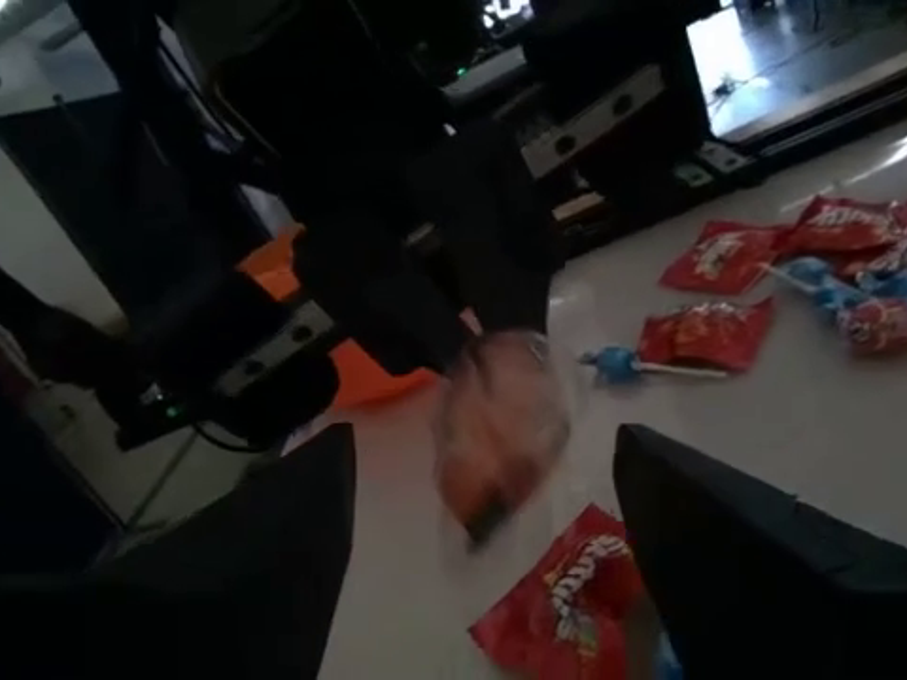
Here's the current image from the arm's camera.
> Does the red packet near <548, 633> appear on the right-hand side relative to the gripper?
yep
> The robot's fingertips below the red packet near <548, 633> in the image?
nope
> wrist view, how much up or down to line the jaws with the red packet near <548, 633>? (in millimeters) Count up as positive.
-132
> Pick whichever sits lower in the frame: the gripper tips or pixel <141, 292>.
the gripper tips
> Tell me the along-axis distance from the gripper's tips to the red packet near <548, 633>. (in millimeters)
87
